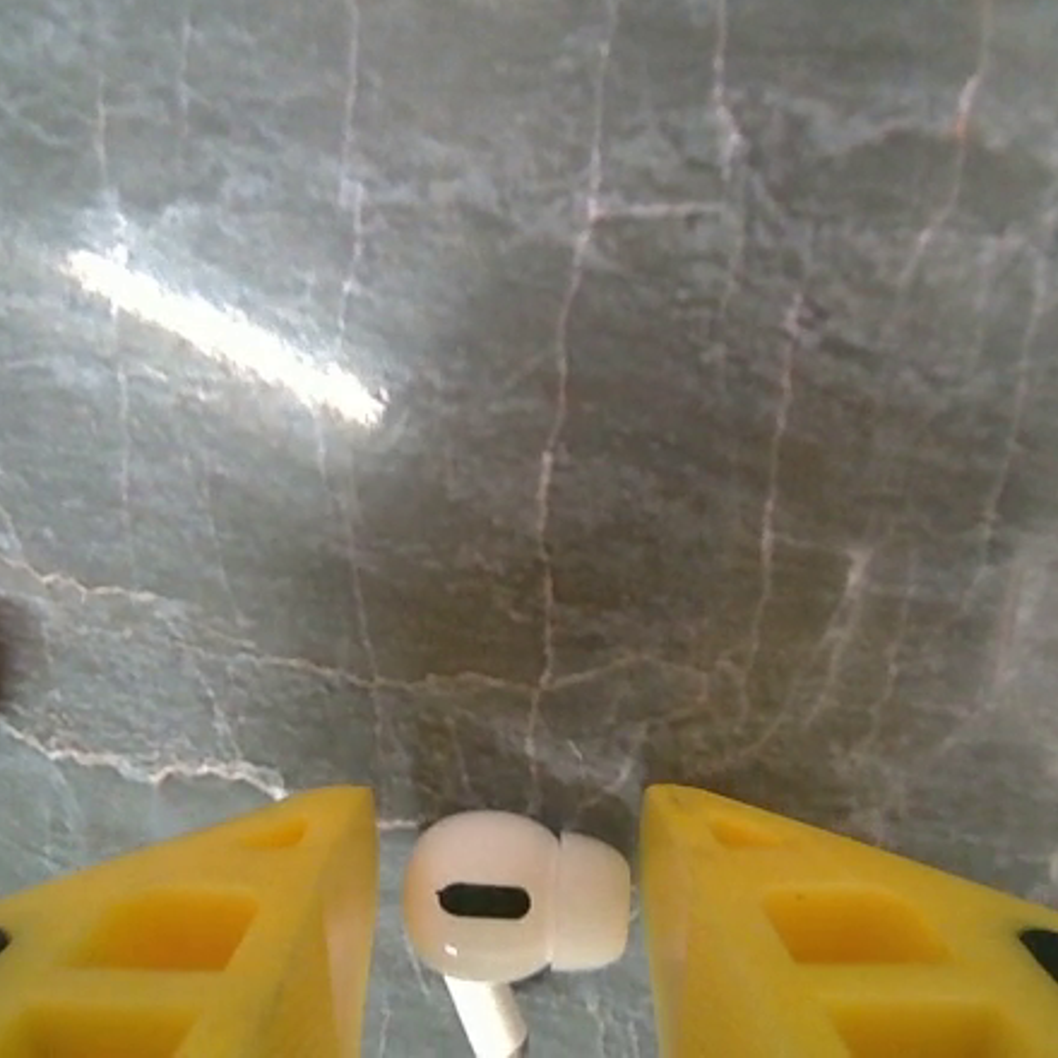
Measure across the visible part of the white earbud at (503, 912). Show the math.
Actual size ≈ 1.8 cm
Endpoints: (440, 971), (586, 835)
Apparent size = √((586 - 440)² + (971 - 835)²) = 200 px
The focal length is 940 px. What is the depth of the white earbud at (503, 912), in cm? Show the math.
Depth = focal length · actual size / apparent size = 940 · 1.8 / 200 = 8.5 cm
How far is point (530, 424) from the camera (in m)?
0.078
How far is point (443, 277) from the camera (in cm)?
7.5
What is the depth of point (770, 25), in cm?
6.3
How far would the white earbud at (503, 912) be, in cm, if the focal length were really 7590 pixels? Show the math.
Depth = focal length · actual size / apparent size = 7590 · 1.8 / 200 = 68.3 cm
